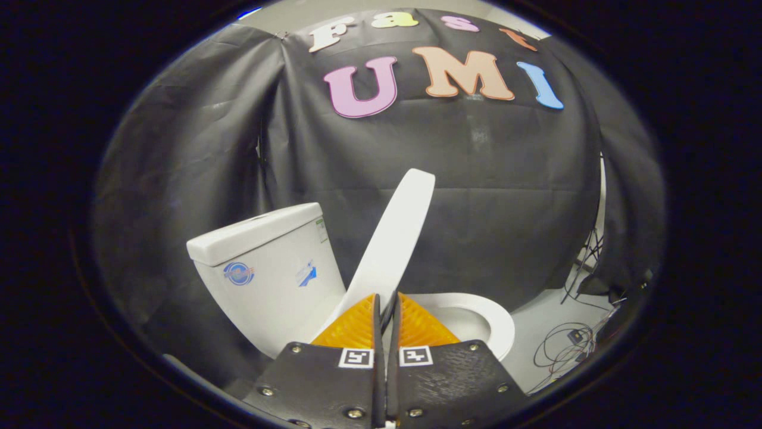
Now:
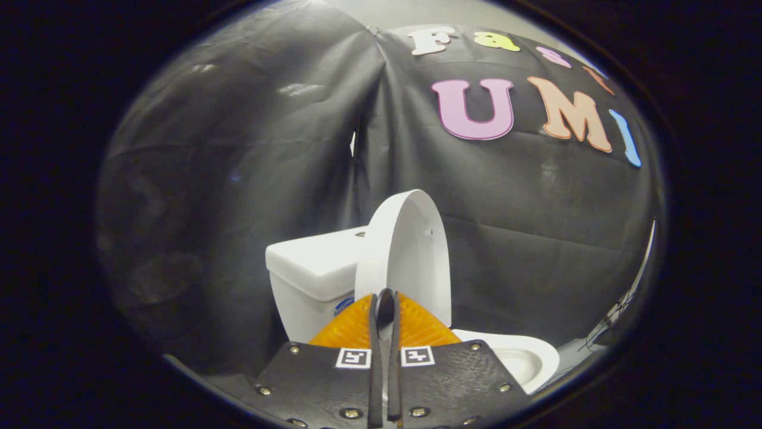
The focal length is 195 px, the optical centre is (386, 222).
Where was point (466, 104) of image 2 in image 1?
[353, 87]
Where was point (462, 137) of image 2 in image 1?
[352, 117]
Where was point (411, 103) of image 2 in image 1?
[308, 97]
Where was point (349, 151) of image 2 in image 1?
[255, 154]
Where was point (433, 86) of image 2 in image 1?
[325, 77]
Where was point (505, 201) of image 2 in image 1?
[401, 165]
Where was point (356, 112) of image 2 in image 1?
[256, 118]
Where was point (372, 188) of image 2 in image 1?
[278, 181]
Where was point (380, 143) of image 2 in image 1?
[280, 140]
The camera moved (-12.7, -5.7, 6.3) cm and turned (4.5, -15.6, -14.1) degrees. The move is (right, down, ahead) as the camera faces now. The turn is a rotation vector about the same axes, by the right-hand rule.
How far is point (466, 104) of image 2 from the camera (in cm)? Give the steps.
Match in image 1: (353, 87)
Lens distortion: too large to triangulate
Depth ≈ 60.4 cm
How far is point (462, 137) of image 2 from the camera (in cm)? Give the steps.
Match in image 1: (352, 117)
Lens distortion: too large to triangulate
Depth ≈ 64.7 cm
